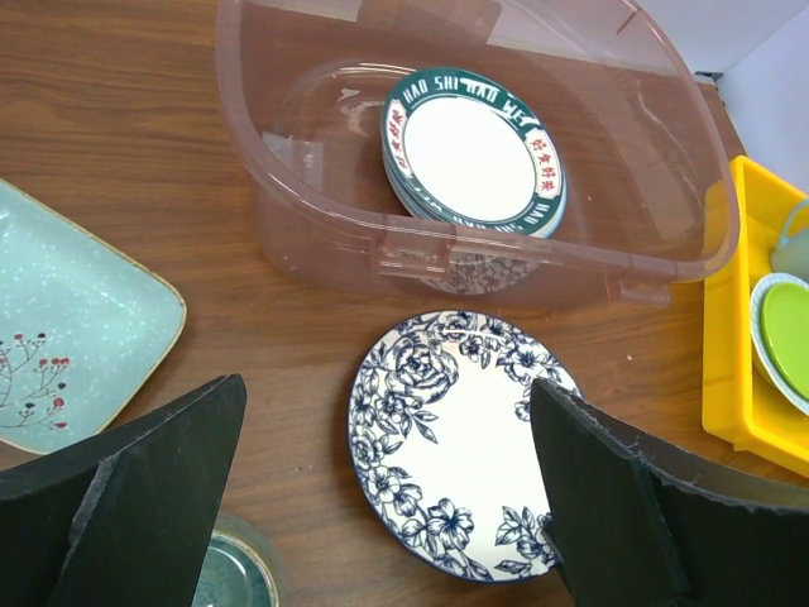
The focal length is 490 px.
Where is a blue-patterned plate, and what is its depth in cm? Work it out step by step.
Location: (439, 429)
Endpoints: (439, 568), (475, 312)
Apparent size = √((475 - 439)² + (568 - 312)²) = 259 px
Physical size ≈ 20.4 cm
Distance from the camera = focal length × physical size / apparent size = 490 × 20.4 / 259 = 38.6 cm
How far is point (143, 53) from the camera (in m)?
0.438
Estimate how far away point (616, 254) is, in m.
0.333
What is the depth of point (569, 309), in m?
0.502
